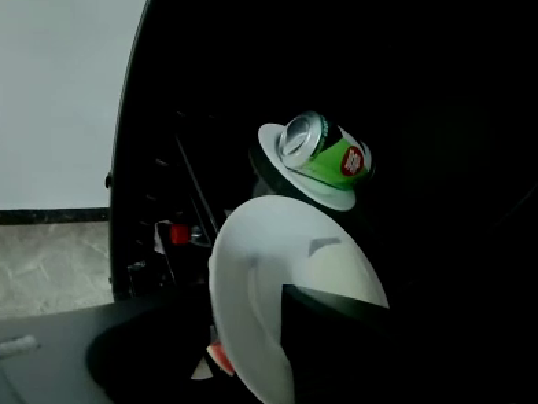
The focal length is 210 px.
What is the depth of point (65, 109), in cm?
37.9
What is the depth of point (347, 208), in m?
0.223
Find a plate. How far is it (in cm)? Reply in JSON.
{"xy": [341, 199], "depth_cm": 22.4}
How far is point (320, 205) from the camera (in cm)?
20.3
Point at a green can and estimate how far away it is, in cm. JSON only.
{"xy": [317, 149], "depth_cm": 19.4}
